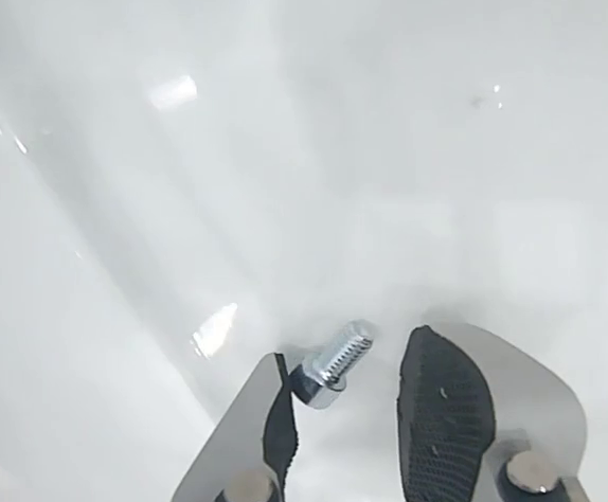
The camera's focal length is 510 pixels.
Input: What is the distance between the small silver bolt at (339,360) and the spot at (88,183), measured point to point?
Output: I get 7.0 cm.
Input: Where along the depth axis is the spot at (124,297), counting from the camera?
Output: Somewhere near 13.4 cm.
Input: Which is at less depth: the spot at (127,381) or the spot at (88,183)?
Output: The spot at (88,183) is in front.
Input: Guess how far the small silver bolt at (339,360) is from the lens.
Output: I'd say 12.8 cm.
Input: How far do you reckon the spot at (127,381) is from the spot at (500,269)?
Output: Somewhere around 10.6 cm.
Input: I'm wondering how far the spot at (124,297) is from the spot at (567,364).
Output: It's about 11.4 cm.
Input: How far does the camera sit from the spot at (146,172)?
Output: Estimated at 11.7 cm.
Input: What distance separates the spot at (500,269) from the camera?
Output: 11.1 cm, roughly.
